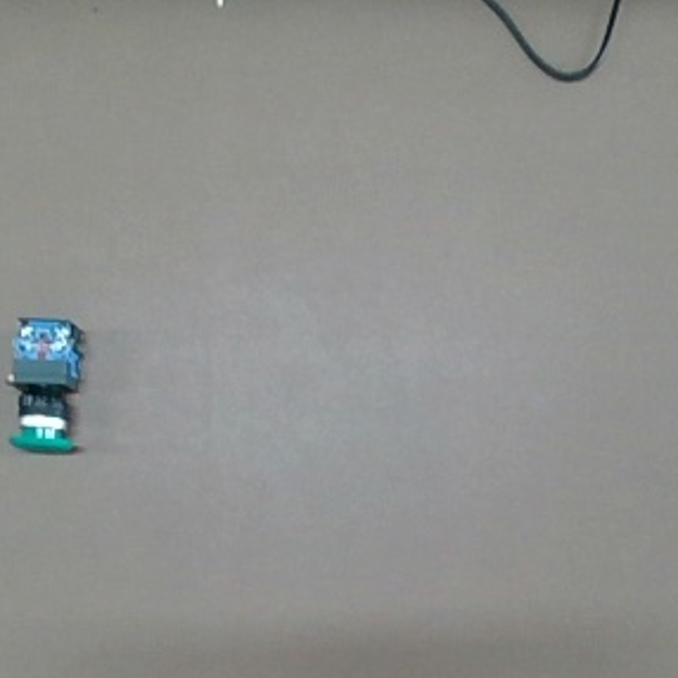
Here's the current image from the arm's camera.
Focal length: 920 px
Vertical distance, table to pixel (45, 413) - 2.8 cm
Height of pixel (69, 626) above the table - 0.0 cm
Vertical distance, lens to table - 58.3 cm
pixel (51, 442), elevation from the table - 2.7 cm
